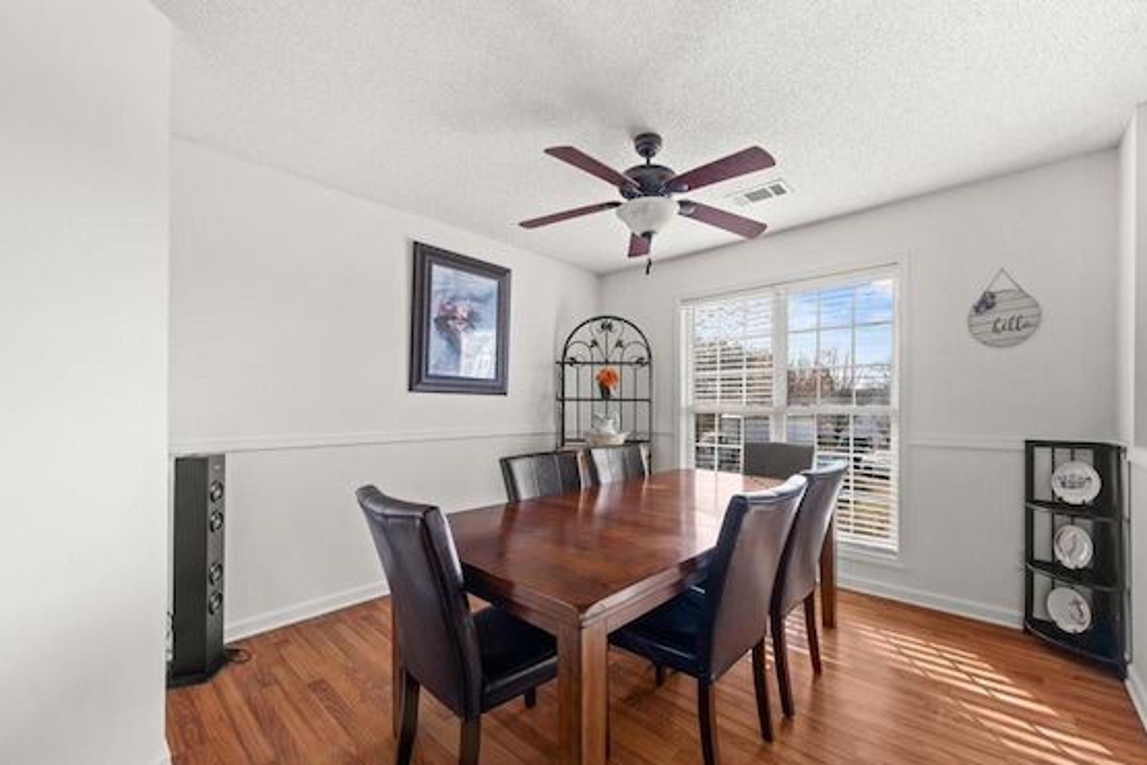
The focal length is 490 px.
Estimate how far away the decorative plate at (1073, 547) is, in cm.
230.5
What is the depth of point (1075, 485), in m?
2.30
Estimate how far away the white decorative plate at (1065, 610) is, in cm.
231.4
